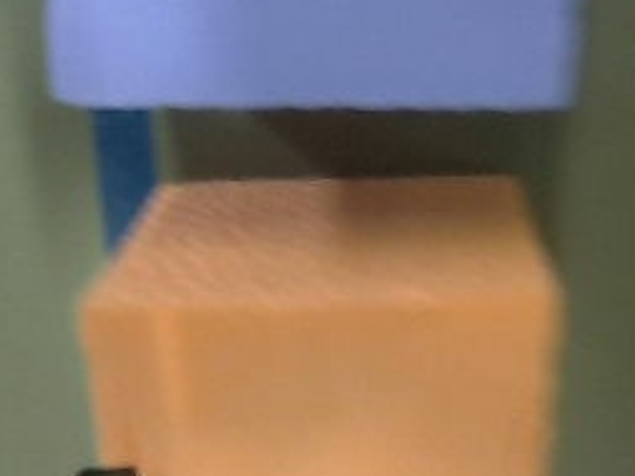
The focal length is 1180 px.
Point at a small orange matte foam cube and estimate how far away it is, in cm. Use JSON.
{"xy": [321, 351], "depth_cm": 15.1}
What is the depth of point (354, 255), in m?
0.16
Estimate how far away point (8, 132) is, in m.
0.19
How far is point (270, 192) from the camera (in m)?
0.19
